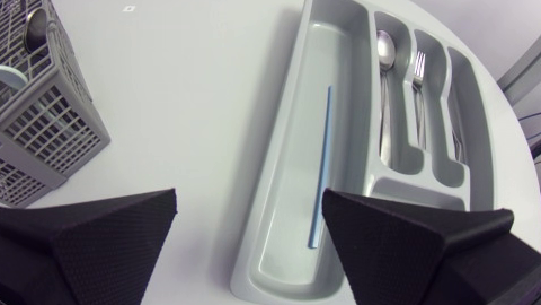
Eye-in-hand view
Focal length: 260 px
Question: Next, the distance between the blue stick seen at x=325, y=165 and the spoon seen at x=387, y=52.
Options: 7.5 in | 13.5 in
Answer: 7.5 in

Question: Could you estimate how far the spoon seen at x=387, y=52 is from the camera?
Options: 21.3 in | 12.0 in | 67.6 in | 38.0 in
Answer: 12.0 in

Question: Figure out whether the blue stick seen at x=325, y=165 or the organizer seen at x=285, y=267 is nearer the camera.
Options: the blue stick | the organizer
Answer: the organizer

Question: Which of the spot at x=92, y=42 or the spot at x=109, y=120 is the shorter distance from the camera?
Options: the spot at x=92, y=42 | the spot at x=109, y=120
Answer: the spot at x=109, y=120

